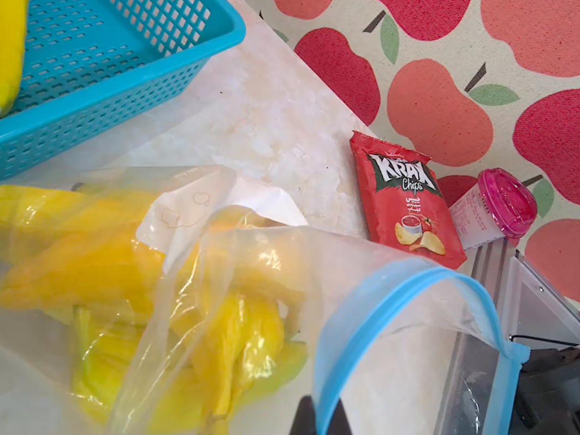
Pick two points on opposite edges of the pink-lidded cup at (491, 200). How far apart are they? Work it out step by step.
Real size ≈ 8.9 cm
Edges: (485, 170), (500, 237)
Size in pixels = √((500 - 485)² + (237 - 170)²) = 69 px
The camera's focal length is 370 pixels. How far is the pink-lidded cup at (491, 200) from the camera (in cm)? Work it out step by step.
Distance = focal length · real size / size in pixels = 370 · 8.9 / 69 = 47.7 cm
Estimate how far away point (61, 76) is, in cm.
36.0
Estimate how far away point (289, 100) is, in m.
0.533
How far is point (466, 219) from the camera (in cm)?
52.7
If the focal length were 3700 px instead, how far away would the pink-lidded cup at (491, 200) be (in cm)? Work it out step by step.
Distance = focal length · real size / size in pixels = 3700 · 8.9 / 69 = 477.2 cm
